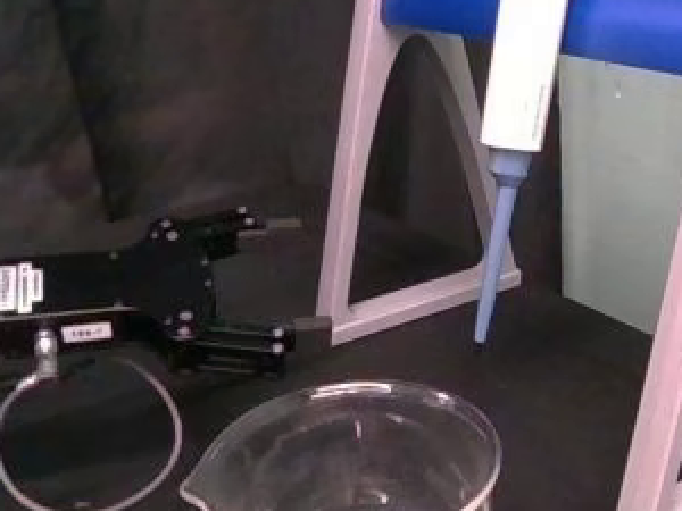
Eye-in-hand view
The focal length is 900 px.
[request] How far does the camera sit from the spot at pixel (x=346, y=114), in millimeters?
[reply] 575 mm
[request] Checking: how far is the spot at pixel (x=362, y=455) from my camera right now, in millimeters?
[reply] 329 mm
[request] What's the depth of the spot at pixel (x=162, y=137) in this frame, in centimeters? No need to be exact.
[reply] 90 cm
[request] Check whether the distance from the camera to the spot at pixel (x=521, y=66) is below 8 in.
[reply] No
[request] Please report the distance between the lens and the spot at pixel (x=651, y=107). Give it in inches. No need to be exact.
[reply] 35 in
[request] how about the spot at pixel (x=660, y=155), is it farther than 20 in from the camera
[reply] Yes
